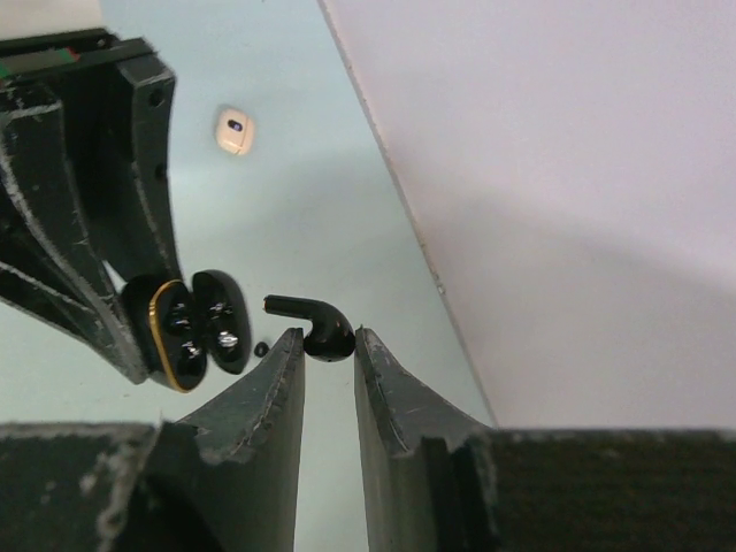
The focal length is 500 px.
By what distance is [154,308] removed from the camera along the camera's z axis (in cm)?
18.9

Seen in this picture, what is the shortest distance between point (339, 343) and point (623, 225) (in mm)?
573

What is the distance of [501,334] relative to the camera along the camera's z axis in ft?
2.516

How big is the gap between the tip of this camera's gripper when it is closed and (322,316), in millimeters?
6

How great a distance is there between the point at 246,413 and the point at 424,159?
2.346 feet

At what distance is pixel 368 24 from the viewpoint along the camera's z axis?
2.463ft

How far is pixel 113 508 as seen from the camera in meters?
0.030

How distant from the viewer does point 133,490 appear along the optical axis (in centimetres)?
3.1

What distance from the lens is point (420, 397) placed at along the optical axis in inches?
3.57

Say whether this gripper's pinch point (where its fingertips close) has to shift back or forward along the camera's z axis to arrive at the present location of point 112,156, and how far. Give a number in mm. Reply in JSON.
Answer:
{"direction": "forward", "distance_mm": 42}

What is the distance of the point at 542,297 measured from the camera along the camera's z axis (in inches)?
27.89

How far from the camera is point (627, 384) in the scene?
2.197ft

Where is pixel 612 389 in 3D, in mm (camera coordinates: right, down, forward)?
(325, 152, 683)

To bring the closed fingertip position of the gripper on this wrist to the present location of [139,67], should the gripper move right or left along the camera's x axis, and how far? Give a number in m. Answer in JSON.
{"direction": "left", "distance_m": 0.071}

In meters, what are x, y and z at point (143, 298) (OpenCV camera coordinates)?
(-0.091, 0.009, 0.194)

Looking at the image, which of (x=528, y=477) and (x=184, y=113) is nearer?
(x=528, y=477)

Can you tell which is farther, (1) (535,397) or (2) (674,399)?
(1) (535,397)

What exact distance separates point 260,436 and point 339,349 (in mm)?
77

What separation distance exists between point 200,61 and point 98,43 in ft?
1.558

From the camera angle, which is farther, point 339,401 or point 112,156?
point 339,401

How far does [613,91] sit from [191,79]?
490 millimetres

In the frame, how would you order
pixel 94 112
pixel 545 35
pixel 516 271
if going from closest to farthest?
pixel 94 112 < pixel 545 35 < pixel 516 271

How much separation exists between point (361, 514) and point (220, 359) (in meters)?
0.454

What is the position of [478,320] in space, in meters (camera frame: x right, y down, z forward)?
(0.171, 0.069, 0.785)

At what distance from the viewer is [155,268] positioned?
21.0 centimetres

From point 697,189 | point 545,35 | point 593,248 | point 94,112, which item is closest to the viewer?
point 94,112

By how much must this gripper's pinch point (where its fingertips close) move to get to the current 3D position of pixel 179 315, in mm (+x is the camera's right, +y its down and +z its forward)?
(-66, -1, 50)
